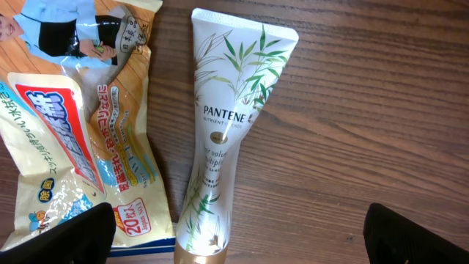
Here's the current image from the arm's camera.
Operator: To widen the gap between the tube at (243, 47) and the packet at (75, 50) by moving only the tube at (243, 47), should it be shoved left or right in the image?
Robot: Right
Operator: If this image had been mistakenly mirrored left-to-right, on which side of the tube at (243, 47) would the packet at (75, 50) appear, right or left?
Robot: Right
